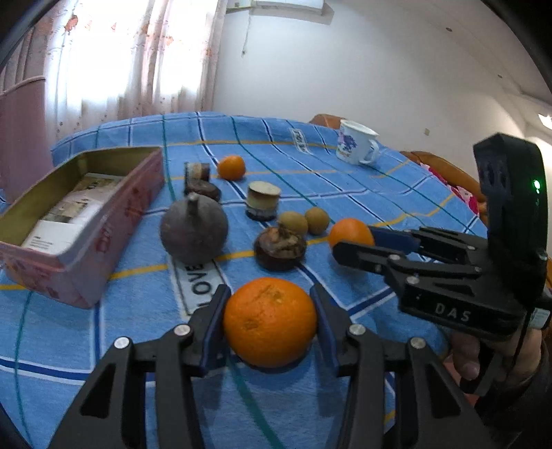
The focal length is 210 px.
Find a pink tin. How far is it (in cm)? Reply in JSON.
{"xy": [106, 240], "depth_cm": 11.7}
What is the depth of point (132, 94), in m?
0.90
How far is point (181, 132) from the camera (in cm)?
37.1
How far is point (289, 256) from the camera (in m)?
0.15
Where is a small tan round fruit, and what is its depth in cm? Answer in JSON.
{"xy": [317, 217], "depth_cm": 19.4}
